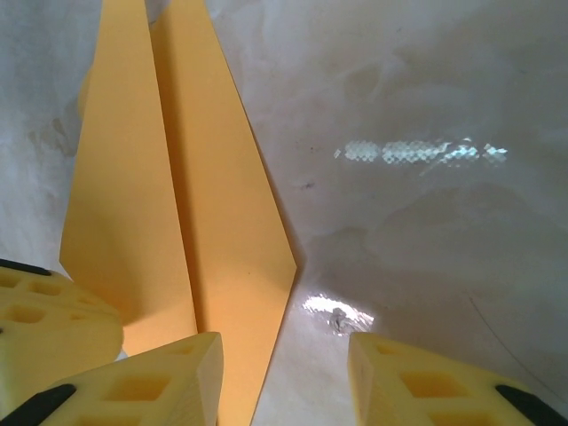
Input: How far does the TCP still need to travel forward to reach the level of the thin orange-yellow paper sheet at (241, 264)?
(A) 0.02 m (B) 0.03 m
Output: B
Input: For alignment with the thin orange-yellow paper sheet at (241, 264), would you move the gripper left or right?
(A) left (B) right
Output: A
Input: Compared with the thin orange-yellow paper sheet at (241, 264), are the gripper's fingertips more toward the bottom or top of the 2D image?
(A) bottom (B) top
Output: A
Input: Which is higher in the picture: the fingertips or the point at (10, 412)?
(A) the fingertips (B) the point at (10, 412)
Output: A
